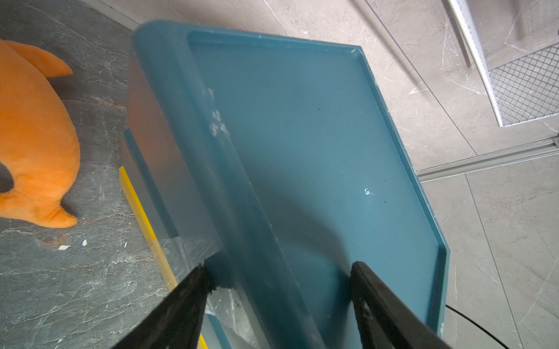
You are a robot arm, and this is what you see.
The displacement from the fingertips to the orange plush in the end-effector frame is 0.200 metres left, 0.020 metres up and 0.096 metres forward.
